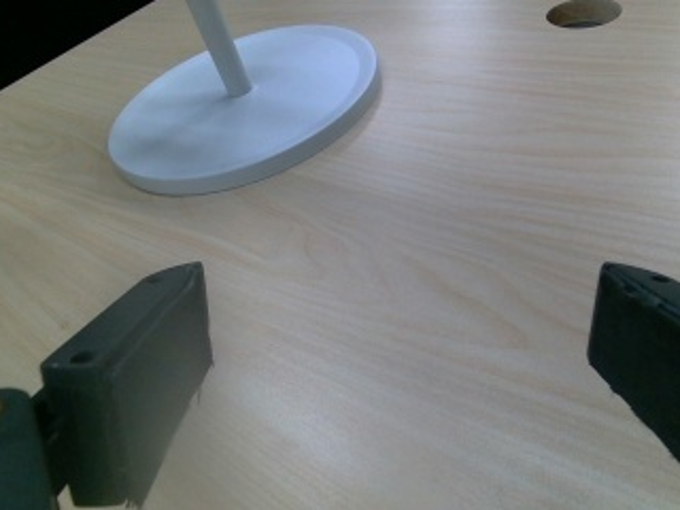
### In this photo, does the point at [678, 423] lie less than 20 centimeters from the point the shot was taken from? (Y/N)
Y

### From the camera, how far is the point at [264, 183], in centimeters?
Roughly 27.5 centimeters from the viewpoint.

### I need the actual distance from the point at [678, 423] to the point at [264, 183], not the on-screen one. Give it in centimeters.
Looks like 23.7 centimeters.

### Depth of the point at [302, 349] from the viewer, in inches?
It's roughly 7.5 inches from the lens.

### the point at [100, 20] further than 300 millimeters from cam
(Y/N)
Y

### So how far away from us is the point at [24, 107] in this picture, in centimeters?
Around 45.7 centimeters.

